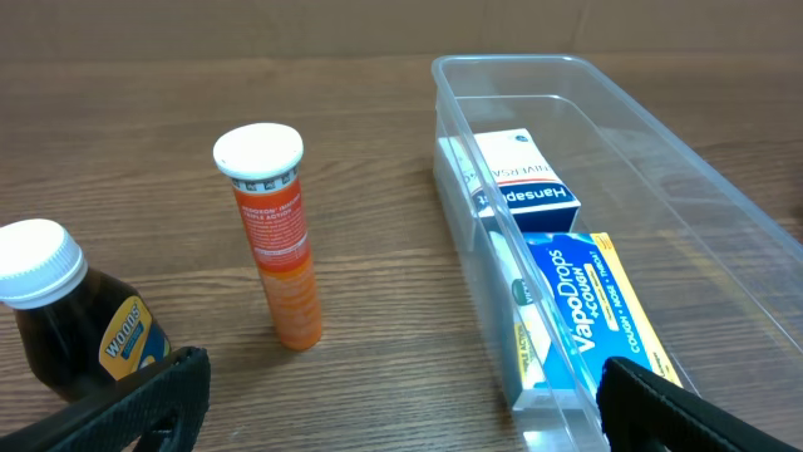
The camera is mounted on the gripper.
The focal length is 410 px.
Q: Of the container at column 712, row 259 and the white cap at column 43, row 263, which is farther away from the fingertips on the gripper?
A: the container
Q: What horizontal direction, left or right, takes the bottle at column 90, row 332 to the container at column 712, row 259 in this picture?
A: right
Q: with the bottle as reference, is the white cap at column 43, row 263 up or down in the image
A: up
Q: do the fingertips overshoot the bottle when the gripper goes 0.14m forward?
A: yes
